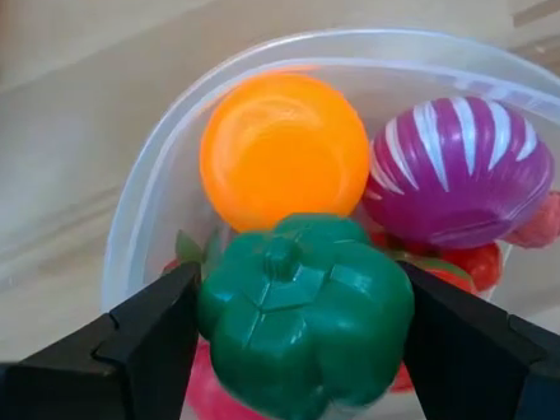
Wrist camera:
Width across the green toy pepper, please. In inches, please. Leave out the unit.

1.7

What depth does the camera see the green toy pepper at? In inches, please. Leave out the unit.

3.1

